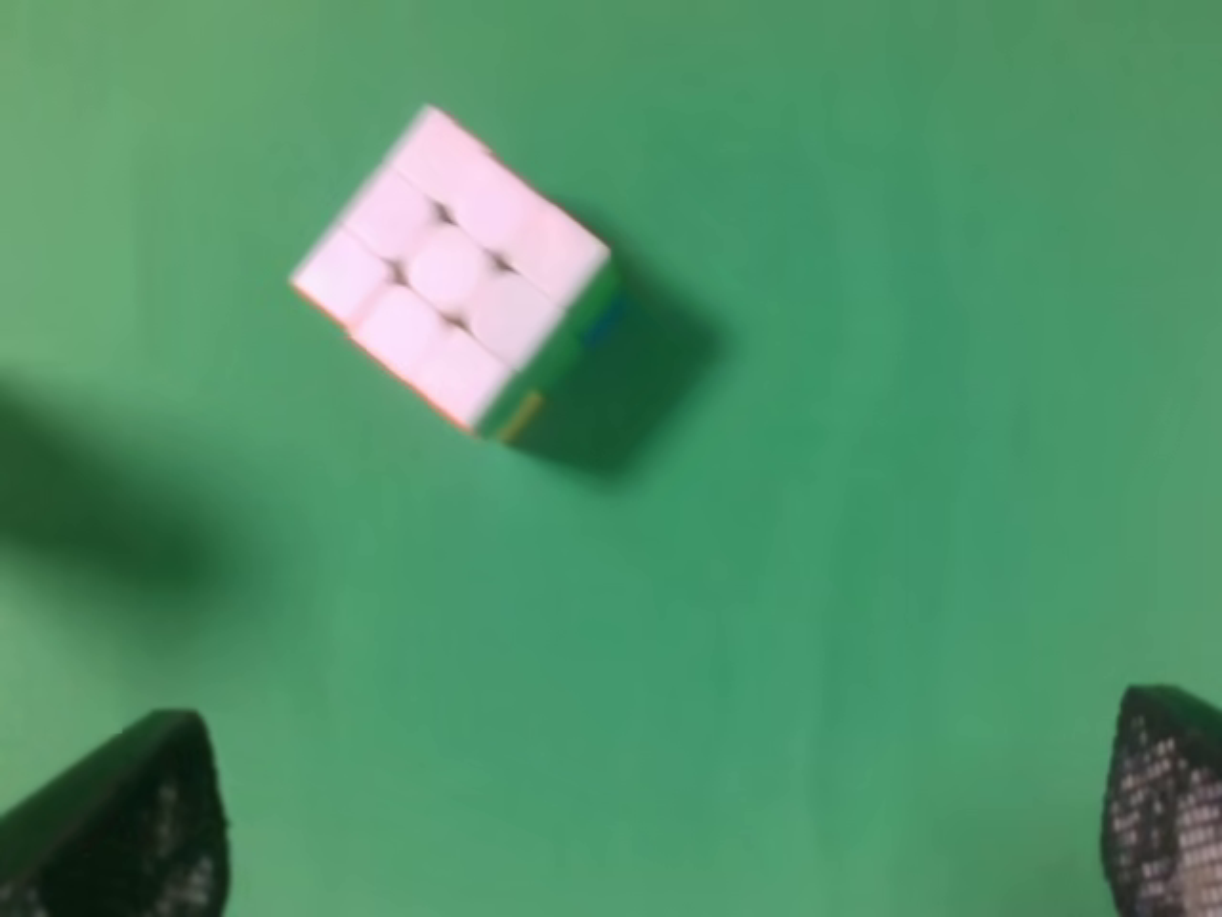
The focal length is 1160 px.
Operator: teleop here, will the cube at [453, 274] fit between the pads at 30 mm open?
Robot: no
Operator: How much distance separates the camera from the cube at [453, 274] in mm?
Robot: 288 mm
